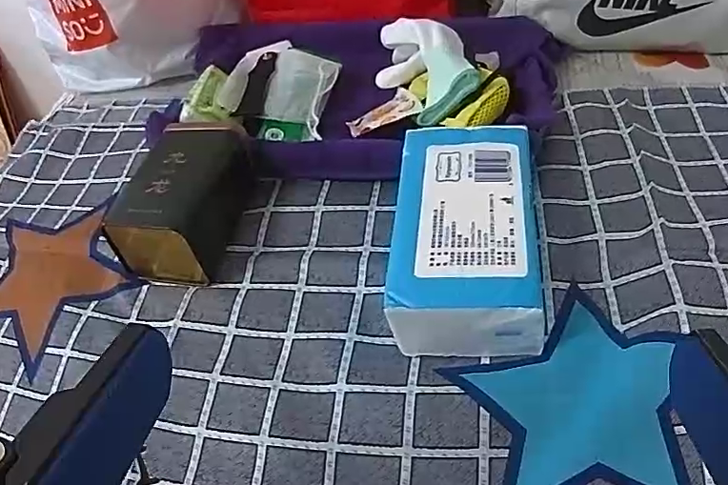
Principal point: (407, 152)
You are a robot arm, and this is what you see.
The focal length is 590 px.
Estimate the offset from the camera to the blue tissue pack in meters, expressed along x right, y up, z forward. (0.025, -0.054, 0.338)
